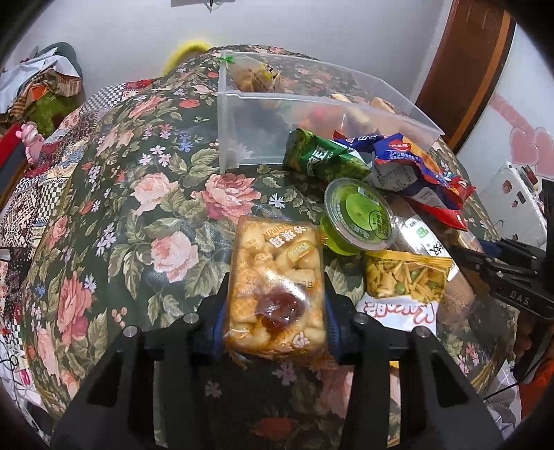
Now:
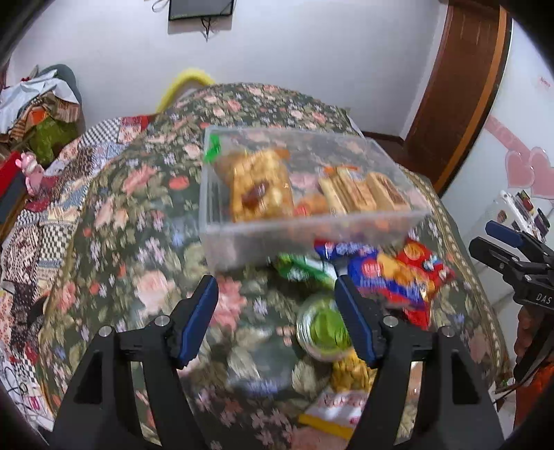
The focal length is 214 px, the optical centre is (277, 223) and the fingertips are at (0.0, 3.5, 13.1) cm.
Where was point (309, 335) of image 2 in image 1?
[341, 217]
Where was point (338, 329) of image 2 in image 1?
[372, 214]
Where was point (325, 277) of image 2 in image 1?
[351, 157]
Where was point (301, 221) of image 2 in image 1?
[320, 100]
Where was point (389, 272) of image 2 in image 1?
[415, 150]
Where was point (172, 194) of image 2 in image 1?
[182, 111]
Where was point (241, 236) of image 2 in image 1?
[260, 108]
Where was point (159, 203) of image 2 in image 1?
[168, 118]
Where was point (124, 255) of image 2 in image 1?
[125, 164]
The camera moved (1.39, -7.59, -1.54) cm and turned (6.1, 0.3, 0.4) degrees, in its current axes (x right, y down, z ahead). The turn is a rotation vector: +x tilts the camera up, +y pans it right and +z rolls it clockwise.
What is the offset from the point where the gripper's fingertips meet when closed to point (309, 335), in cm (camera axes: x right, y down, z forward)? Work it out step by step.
In image 1: (341, 217)
Lens distortion: too large to triangulate
Depth by eye ~ 14.1 cm
Right of the camera ~ 2.3 cm
Down from the camera ~ 8.3 cm
From the fingertips = (right, down, depth) - fingertips = (2.3, 8.3, 14.1) - (0.0, 3.5, 13.1) = (2.3, 4.8, 1.0) cm
Would the fingertips close on that exact spot? no
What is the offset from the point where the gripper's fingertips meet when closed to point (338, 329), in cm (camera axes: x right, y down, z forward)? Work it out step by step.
In image 1: (372, 214)
Lens distortion: too large to triangulate
Depth by eye ~ 14.8 cm
Right of the camera ~ 4.8 cm
Down from the camera ~ 8.4 cm
From the fingertips = (right, down, depth) - fingertips = (4.8, 8.4, 14.8) - (0.0, 3.5, 13.1) = (4.8, 4.9, 1.7) cm
Would the fingertips close on that exact spot? no
